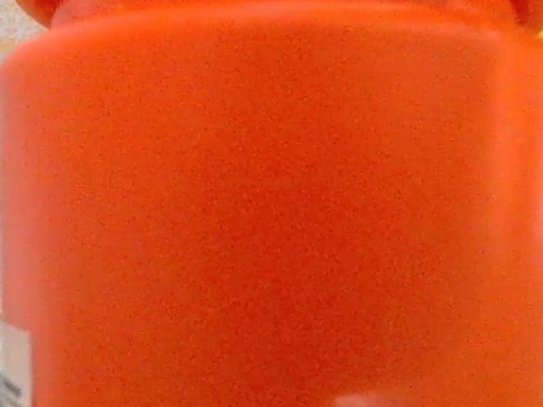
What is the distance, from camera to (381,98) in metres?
0.045

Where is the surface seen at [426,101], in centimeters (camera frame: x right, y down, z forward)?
(1.2, -0.8, 4.5)

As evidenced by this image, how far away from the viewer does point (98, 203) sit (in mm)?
47

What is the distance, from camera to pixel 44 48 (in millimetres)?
50

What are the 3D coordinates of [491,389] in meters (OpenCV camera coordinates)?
(0.018, 0.015, 0.048)

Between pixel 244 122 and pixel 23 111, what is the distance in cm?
2.1

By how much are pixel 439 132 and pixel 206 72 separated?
0.060ft

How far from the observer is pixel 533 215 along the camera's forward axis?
0.050 metres

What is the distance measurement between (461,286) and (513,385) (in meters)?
0.011

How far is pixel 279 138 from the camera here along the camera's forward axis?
0.044 m

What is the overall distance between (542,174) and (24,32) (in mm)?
524

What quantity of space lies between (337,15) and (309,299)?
0.069 feet

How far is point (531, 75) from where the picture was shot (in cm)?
4.9

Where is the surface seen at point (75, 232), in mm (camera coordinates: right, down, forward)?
(-16, 2, 48)

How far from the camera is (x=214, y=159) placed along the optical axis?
4.4 cm

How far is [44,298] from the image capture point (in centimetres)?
5.0

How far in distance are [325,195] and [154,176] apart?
1.3 cm

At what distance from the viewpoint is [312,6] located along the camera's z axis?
4.5cm
